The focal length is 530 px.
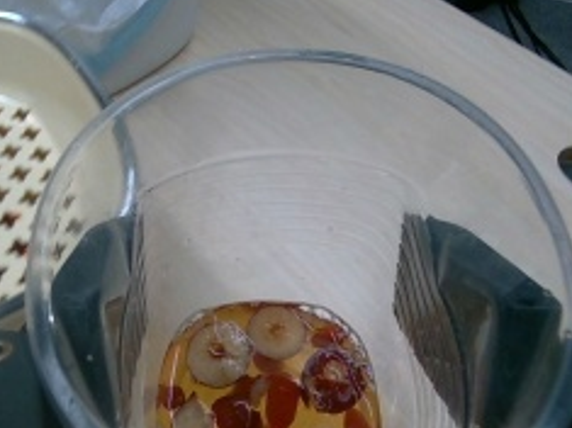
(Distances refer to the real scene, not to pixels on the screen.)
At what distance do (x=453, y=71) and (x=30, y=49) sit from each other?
1.101ft

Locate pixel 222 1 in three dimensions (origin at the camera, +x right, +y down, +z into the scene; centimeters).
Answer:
(-5.6, -18.7, 46.2)

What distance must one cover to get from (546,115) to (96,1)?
0.325m

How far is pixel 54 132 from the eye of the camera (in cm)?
19.4

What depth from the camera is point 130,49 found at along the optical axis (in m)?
0.336

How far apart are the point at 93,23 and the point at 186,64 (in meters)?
0.116

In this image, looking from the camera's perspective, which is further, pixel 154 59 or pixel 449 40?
pixel 449 40

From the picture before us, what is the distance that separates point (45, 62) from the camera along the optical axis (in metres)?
0.192

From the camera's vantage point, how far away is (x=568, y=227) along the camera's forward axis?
0.344 meters

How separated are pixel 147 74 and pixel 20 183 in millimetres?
231

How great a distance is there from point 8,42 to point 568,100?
39.6 cm

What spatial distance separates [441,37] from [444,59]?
0.032m

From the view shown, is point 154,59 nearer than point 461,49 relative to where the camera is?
Yes

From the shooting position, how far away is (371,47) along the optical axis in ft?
1.452

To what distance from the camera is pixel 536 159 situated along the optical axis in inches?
14.98

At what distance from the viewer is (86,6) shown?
28.1 cm

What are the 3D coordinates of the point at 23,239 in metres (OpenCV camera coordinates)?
(-0.086, 0.008, 0.164)

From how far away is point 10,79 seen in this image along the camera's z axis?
201 millimetres

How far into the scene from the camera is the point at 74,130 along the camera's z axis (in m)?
0.190

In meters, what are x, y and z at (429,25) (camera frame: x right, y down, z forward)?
(0.122, -0.163, 0.474)
